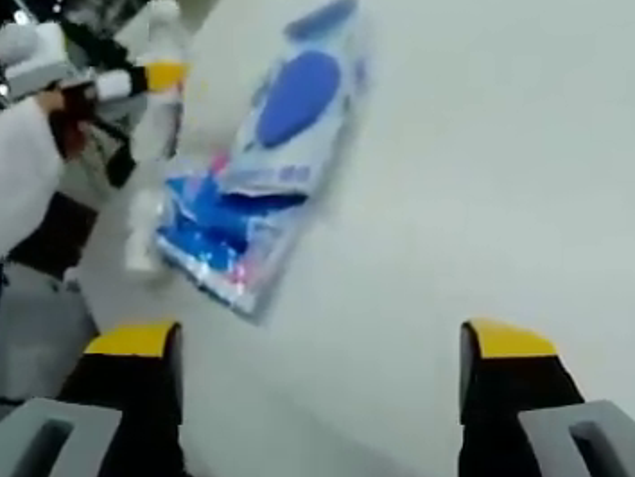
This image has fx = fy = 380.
### Pixel (332, 128) or pixel (531, 307): which one is farther away from the camera?
pixel (332, 128)

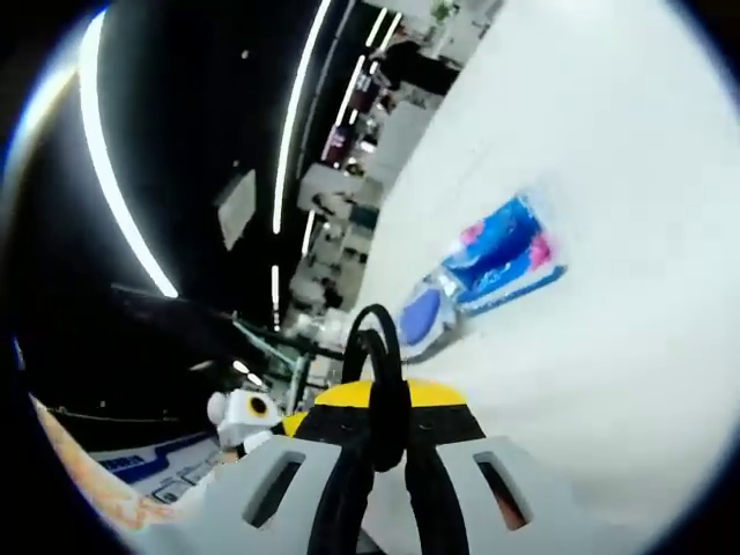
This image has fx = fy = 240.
### Pixel (325, 179) or pixel (550, 175): which one is farther away from the camera?
pixel (325, 179)

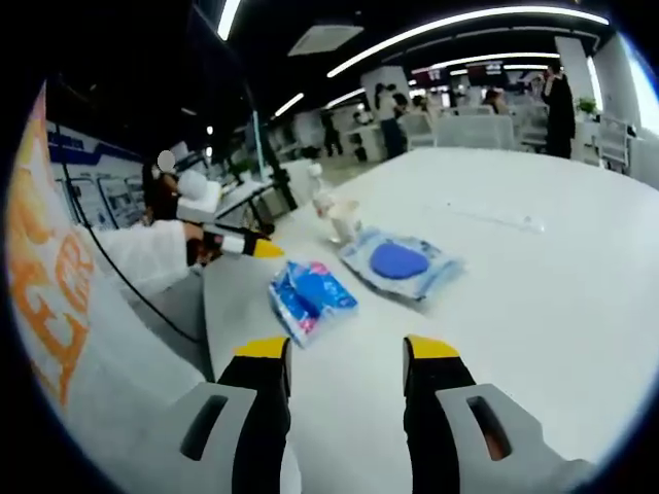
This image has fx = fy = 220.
### Pixel (285, 270) or pixel (208, 291): which one is farther away from the camera?
pixel (208, 291)

